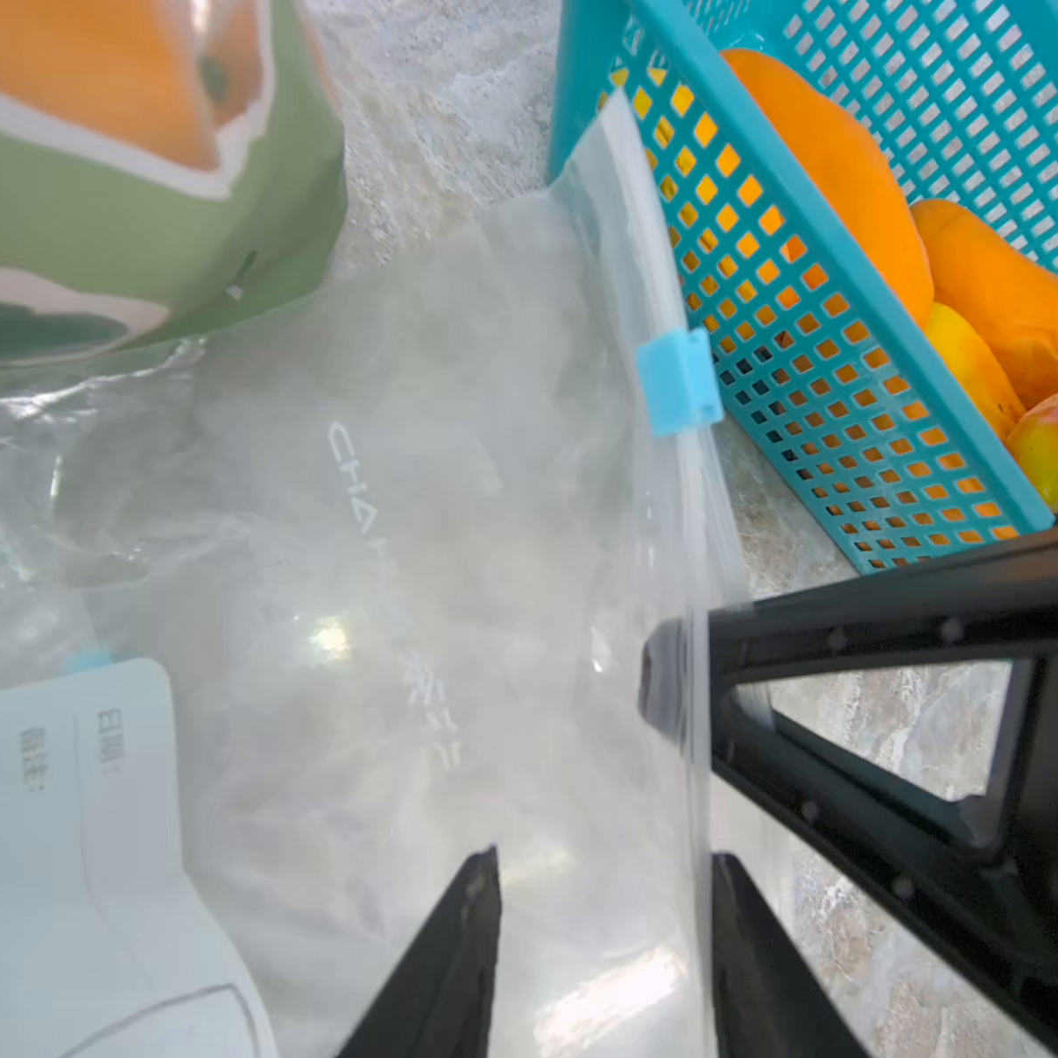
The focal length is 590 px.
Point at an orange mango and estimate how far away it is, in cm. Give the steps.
Pixel: (826, 138)
Edges: (768, 56), (933, 284)
Size in pixels = sqrt((933 - 768)^2 + (284 - 56)^2) = 281 px
True size: about 12.1 cm
Depth = focal length * true size / size in pixels = 590 * 12.1 / 281 = 25.4 cm
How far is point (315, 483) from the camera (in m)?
0.190
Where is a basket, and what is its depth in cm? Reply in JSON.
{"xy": [950, 75], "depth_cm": 31.9}
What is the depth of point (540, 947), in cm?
19.0
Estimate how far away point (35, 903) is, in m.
0.142
